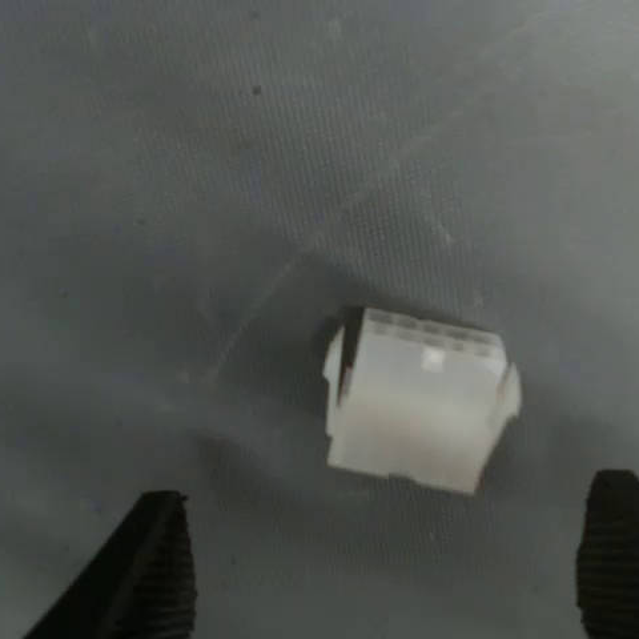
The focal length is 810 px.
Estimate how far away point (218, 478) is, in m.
0.150
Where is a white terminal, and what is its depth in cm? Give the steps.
Location: (424, 393)
Opposite edges: (329, 383), (508, 419)
Apparent span = sqrt((508 - 329)^2 + (419 - 383)^2) = 183 px
Physical span: about 3.0 cm
Distance from the camera = focal length * physical span / apparent span = 810 * 3.0 / 183 = 13.3 cm
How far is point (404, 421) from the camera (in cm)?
12.9
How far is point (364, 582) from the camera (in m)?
0.159
